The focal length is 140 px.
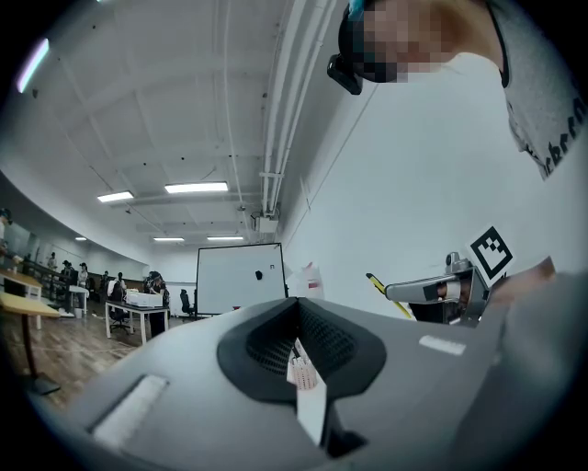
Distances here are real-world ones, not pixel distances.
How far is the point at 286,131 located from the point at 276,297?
6.594 feet

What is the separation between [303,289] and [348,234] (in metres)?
0.862

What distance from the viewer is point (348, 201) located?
1077 millimetres

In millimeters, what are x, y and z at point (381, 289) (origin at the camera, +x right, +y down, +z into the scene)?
(139, 92, 193)

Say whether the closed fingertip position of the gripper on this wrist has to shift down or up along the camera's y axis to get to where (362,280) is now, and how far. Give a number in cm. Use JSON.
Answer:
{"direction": "down", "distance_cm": 29.4}

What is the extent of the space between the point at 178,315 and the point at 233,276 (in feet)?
16.753

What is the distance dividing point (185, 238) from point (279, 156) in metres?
5.098

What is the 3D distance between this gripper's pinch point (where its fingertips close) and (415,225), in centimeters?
72.4

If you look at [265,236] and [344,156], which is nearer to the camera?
[344,156]

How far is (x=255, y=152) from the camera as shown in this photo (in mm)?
2460

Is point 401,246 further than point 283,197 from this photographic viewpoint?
No

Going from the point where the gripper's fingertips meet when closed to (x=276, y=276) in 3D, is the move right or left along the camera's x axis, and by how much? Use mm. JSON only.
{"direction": "left", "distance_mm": 256}

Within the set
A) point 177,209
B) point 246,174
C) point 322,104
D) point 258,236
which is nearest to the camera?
point 322,104

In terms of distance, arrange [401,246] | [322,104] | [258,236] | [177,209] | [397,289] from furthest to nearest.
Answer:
[258,236]
[177,209]
[322,104]
[401,246]
[397,289]

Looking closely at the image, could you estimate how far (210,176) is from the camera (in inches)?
109.16

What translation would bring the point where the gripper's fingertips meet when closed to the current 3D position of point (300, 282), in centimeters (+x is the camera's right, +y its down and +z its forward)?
(5.8, 54.5, 147.3)

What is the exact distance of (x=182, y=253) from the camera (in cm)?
466.9

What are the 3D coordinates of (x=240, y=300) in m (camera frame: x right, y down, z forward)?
(-0.688, 0.850, 1.562)

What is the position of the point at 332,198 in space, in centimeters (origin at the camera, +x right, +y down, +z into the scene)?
(36.7, -34.2, 133.6)

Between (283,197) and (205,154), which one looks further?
(283,197)

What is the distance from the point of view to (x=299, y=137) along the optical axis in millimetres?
2185

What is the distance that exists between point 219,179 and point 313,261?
2.834 m

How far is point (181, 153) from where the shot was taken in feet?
6.794

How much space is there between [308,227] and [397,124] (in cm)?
160.2

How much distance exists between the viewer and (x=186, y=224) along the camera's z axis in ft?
13.734

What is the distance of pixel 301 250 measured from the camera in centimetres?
233.0

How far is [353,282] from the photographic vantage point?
1.022 meters
